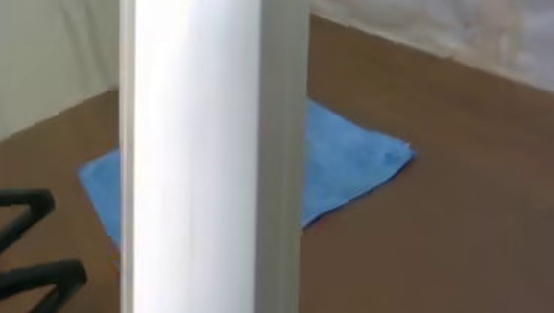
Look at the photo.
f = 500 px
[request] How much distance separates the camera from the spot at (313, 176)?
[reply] I'd say 55.3cm.
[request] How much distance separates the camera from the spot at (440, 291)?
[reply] I'd say 41.5cm.
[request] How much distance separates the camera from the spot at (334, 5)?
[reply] I'd say 86.5cm.
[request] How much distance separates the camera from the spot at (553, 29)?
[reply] I'd say 57.0cm.
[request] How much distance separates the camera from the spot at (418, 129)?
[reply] I'd say 59.5cm.
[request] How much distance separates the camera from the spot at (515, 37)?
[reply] I'd say 61.0cm.
